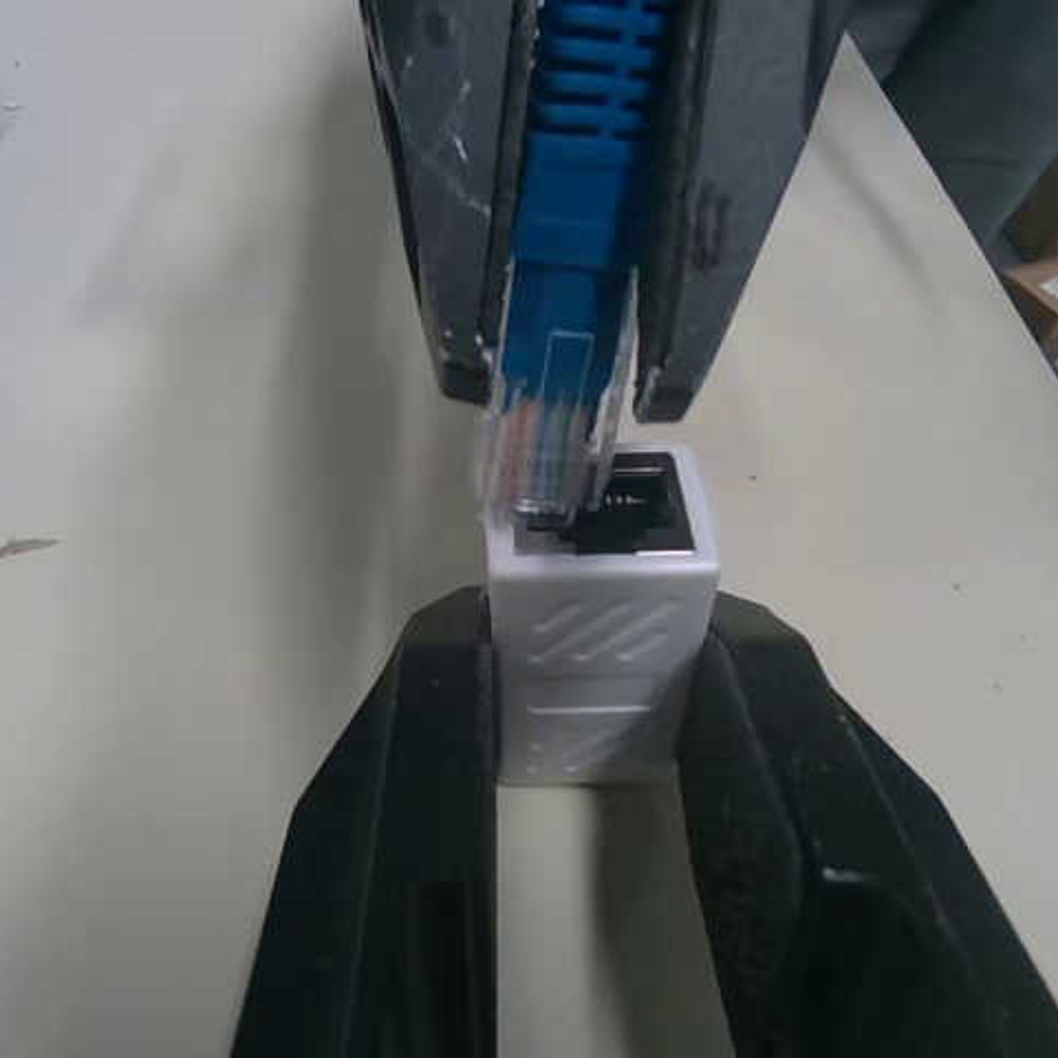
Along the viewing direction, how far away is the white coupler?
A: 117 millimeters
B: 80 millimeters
B: 80 millimeters

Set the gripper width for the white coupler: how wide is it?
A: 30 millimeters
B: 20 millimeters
B: 20 millimeters

